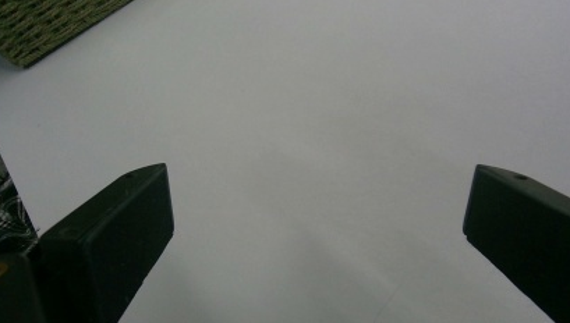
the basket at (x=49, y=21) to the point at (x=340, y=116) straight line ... 326 millimetres.
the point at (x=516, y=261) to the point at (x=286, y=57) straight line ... 233 millimetres.
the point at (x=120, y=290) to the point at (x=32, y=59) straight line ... 376 millimetres.
